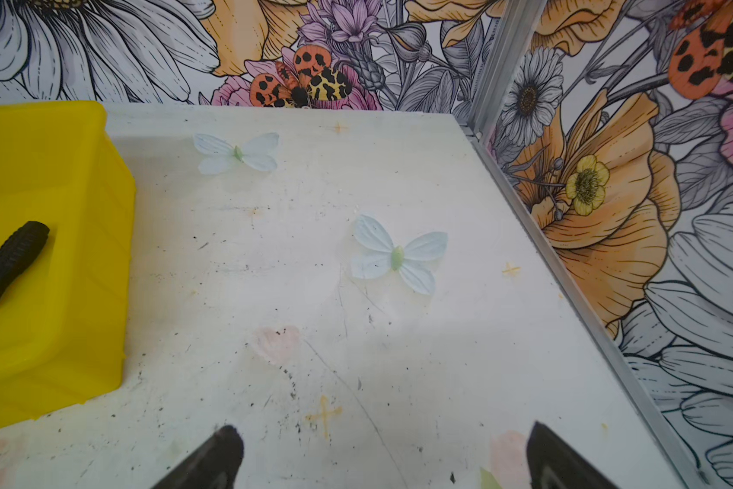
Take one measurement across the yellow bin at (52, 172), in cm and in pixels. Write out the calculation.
Physical size ≈ 23.7 cm
Opposite edges: (55, 102), (55, 409)
Apparent size = 409 - 102 = 307 px
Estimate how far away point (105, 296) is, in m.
0.20
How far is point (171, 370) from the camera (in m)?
0.21
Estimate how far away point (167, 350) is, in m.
0.22
